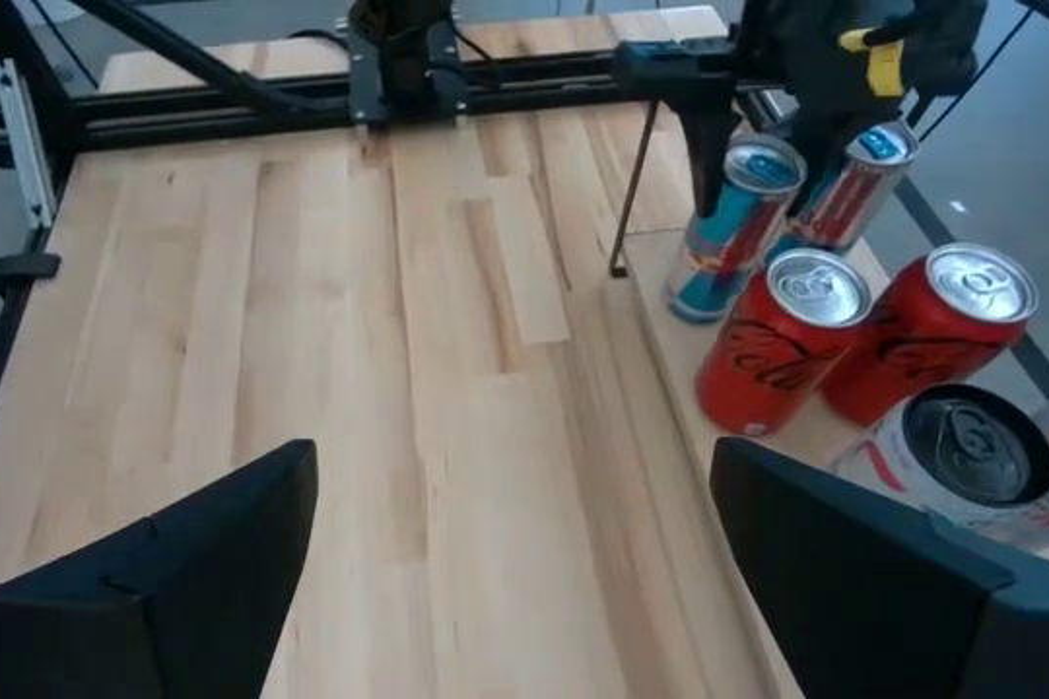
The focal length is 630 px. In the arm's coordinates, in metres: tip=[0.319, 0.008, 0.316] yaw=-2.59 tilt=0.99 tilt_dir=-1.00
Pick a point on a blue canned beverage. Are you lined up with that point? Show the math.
Blue canned beverage: pixel (764, 166)
Going straight down, the gripper lands: below the image
Offset right in the image: about 0.165 m
Offset up in the image: about 0.262 m
Image right, in the arm's axes = (cos(yaw), sin(yaw)) = (cos(-2.59), sin(-2.59)) = (-0.852, -0.524)
Image up, in the arm's axes = (-sin(yaw), cos(yaw)) = (0.524, -0.852)
Move = offset right * image right + offset up * image up = 0.165 * (-0.852, -0.524) + 0.262 * (0.524, -0.852) = (-0.003, -0.310) m
New position = tip + move = (0.319, 0.008) + (-0.003, -0.310) = (0.316, -0.302) m
Distance to move = sqrt((-0.003)^2 + (-0.310)^2) = 0.310 m
Lined up (within 0.02 m)? 0.310 >= 0.02, so no
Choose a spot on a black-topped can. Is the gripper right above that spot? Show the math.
Black-topped can: pixel (954, 455)
Going straight down, the gripper lands: below the image
Offset right in the image: about 0.180 m
Offset up in the image: about 0.063 m
Image right, in the arm's axes = (cos(yaw), sin(yaw)) = (cos(-2.59), sin(-2.59)) = (-0.852, -0.524)
Image up, in the arm's axes = (-sin(yaw), cos(yaw)) = (0.524, -0.852)
Move = offset right * image right + offset up * image up = 0.180 * (-0.852, -0.524) + 0.063 * (0.524, -0.852) = (-0.120, -0.148) m
New position = tip + move = (0.319, 0.008) + (-0.120, -0.148) = (0.199, -0.140) m
Distance to move = sqrt((-0.120)^2 + (-0.148)^2) = 0.191 m
Lined up (within 0.02 m)? 0.191 >= 0.02, so no
